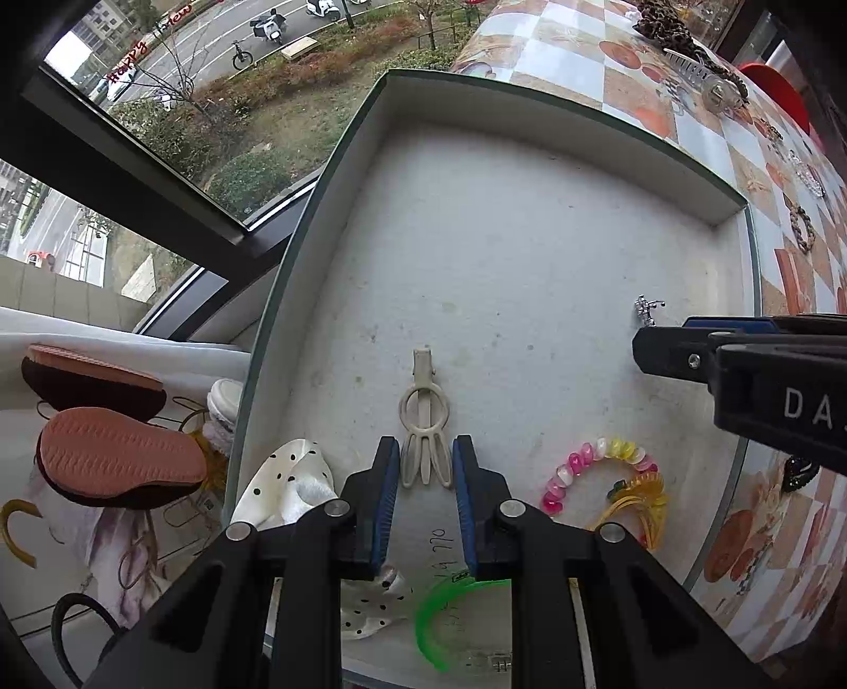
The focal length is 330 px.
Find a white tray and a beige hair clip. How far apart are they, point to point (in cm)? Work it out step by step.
White tray: pixel (529, 127), depth ≈ 13.5 cm
Beige hair clip: pixel (424, 420), depth ≈ 12.9 cm
Difference in the image plane ≈ 15.8 cm
Depth difference = 13.5 - 12.9 = 0.6 cm
Straight-line distance = √(difference in the image plane² + depth difference²) = √(15.8² + 0.6²) = 15.8 cm
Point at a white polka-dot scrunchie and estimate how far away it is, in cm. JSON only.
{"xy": [289, 484], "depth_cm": 10.0}
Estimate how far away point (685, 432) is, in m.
0.126
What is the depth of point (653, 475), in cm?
11.3
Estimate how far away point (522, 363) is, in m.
0.134
